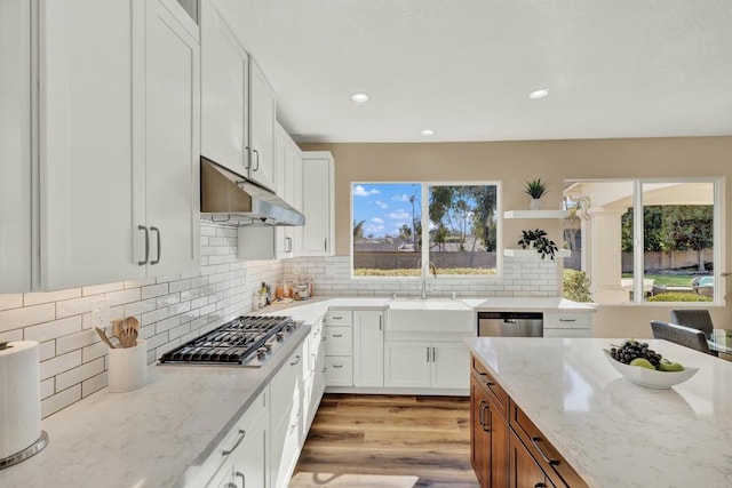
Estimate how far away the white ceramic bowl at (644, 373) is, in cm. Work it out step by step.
Edge pixels: (603, 352), (698, 371)
True size ≈ 37.7 cm
Size in pixels = √((698 − 603)² + (371 − 352)²) = 97 px
Focal length ≈ 340 px
Depth = focal length × true size ÷ size in pixels = 340 × 37.7 ÷ 97 = 132.1 cm
